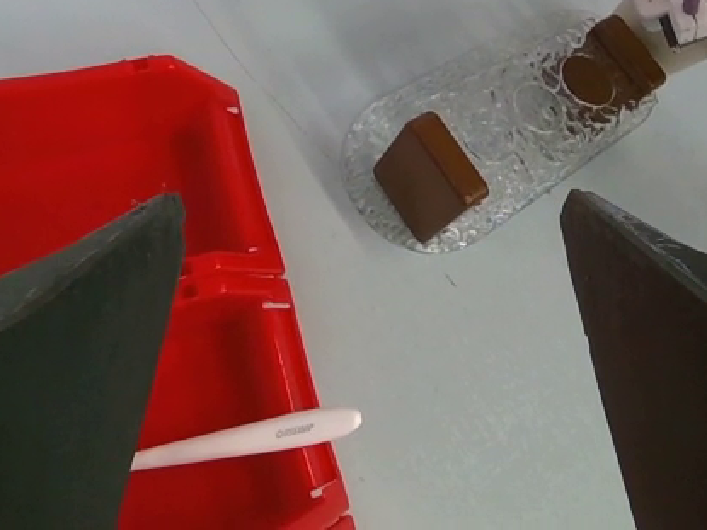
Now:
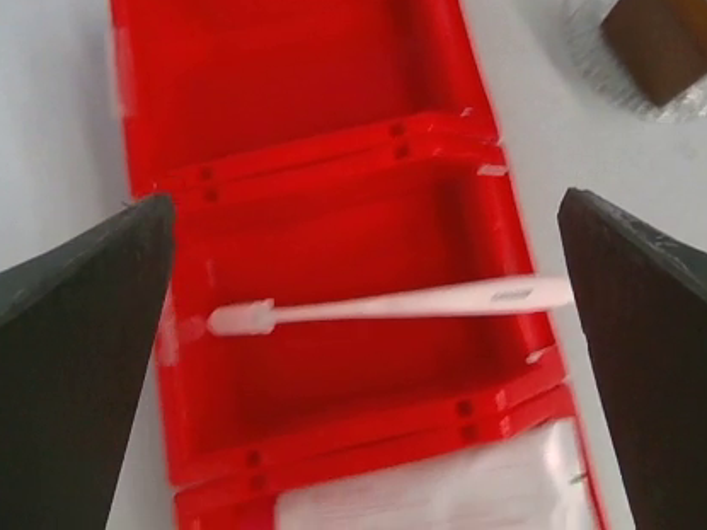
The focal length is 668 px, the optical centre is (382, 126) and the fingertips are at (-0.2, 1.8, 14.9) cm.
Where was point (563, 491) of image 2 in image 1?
out of view
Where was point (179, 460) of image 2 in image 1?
out of view
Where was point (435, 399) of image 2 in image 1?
out of view
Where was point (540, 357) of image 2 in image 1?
[324, 490]
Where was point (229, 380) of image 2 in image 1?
out of view
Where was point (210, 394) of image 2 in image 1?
out of view
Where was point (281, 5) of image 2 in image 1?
[65, 142]
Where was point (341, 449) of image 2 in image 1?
out of view
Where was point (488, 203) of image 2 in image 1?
[272, 338]
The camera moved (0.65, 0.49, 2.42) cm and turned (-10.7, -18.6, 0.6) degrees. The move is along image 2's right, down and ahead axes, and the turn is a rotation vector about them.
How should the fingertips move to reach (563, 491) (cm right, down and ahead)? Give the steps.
Same point in image 1: out of view, so can't triangulate
Estimated depth ≈ 28.2 cm
Right of the camera ≈ 7.7 cm
Down from the camera ≈ 15.6 cm
Offset = (right, down, depth) − fingertips = (7.7, 15.6, 28.2) − (-0.2, 1.8, 14.9) = (7.9, 13.8, 13.3) cm
Between the fingers? no
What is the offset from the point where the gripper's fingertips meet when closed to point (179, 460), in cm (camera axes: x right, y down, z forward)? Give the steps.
Same point in image 1: out of view, so can't triangulate
Estimated depth ≈ 26.1 cm
Right of the camera ≈ -8.0 cm
Down from the camera ≈ 13.2 cm
Offset = (right, down, depth) − fingertips = (-8.0, 13.2, 26.1) − (-0.2, 1.8, 14.9) = (-7.8, 11.4, 11.2) cm
Between the fingers? no
